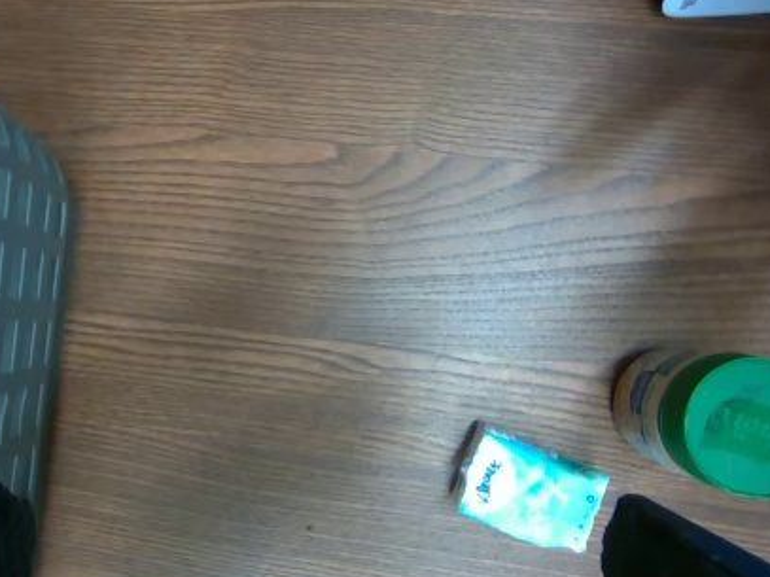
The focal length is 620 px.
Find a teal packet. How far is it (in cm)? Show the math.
Position in the image: (530, 492)
Edges: (461, 464), (593, 519)
Size in the image = √((593 − 461)² + (519 − 464)²) = 143 px
Physical size ≈ 7.7 cm
Depth = focal length × physical size / size in the image = 620 × 7.7 / 143 = 33.4 cm
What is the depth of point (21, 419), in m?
0.337
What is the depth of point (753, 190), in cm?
36.5
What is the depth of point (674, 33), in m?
0.371
